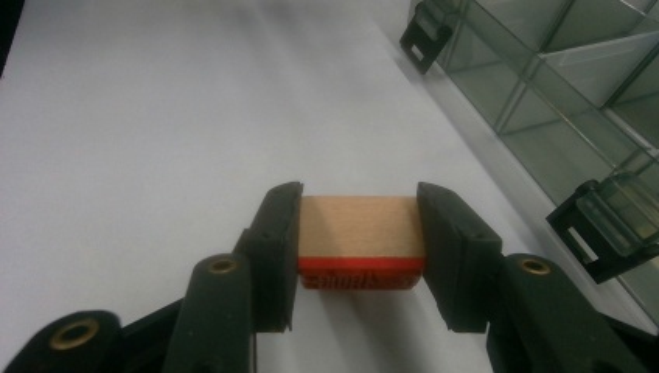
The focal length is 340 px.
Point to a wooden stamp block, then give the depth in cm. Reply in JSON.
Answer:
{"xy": [358, 237], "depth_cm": 9.0}

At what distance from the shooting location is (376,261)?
0.087 m

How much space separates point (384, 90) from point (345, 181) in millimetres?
62

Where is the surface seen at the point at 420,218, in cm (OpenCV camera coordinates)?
(2.5, 0.9, 9.3)

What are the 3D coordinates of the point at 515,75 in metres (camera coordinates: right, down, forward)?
(0.072, -0.043, 0.129)

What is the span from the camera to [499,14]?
0.161 metres

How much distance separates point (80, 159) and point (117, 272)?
0.208 ft

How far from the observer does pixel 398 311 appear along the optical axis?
11.5cm

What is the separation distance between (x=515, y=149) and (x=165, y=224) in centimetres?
14.9

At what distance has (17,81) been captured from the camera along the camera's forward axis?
0.596 ft

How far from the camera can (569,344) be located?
0.157ft

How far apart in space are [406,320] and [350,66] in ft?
0.447

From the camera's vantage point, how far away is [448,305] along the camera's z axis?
7.5 cm

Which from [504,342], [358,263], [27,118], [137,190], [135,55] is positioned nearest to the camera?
[504,342]

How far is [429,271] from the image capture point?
0.085m

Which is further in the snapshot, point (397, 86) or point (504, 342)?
point (397, 86)

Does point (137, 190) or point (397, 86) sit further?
point (397, 86)

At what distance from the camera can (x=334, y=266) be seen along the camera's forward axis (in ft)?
0.283
